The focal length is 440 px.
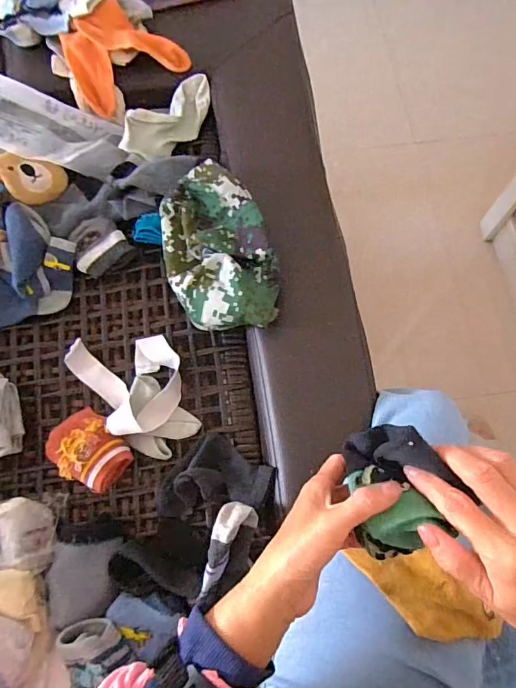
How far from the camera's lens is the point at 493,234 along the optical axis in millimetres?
1172

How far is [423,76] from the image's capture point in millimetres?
1400

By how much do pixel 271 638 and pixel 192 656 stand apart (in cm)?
5.4

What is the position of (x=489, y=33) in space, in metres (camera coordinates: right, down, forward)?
(0.706, -0.938, 1.383)

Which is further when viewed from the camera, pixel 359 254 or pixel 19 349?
pixel 359 254

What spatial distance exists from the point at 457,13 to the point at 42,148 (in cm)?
139.8

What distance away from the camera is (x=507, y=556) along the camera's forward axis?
0.235 m

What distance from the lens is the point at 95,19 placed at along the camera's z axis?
64.7 cm

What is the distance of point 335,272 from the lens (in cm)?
56.7

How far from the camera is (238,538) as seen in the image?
17.56 inches

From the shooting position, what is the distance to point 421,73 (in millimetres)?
1401

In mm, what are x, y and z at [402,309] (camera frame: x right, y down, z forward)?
(471, -110, 1421)

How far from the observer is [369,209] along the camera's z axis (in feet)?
4.567

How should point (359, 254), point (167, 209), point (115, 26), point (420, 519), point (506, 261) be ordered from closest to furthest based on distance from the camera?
1. point (420, 519)
2. point (167, 209)
3. point (115, 26)
4. point (506, 261)
5. point (359, 254)

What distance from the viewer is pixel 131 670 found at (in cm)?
28.7

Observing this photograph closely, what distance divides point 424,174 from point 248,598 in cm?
135.0

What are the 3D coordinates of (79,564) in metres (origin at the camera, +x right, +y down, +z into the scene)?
(-0.196, 0.243, 0.473)

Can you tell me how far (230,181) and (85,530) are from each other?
44.6cm

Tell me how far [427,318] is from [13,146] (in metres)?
1.157

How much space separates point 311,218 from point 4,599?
22.01 inches

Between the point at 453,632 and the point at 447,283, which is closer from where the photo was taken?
the point at 453,632

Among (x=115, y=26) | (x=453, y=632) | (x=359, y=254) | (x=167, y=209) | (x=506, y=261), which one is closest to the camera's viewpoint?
(x=453, y=632)
